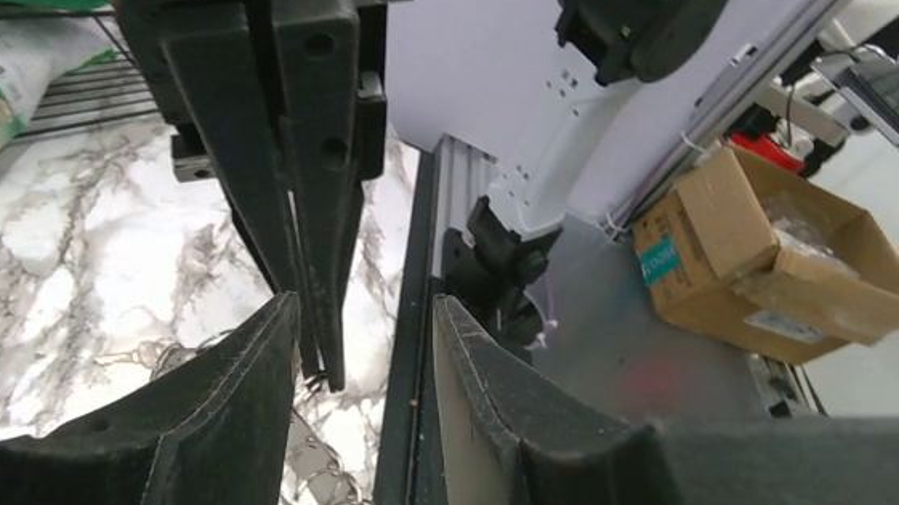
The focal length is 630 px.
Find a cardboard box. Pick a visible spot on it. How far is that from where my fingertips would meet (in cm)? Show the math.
Where the fingertips would meet: at (363, 306), depth ≈ 14.9 cm
Cardboard box: at (729, 276), depth ≈ 76.9 cm
Ahead = object depth - fingertip depth = 76.9 - 14.9 = 62.0 cm
Right of the fingertips ≈ 42.5 cm
Down from the fingertips ≈ 4.2 cm
Total distance = √(ahead² + right² + down²) = √(62.0² + 42.5² + 4.2²) = 75.3 cm
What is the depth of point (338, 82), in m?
0.170
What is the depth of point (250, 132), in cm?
17.4
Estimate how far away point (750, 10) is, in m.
0.756
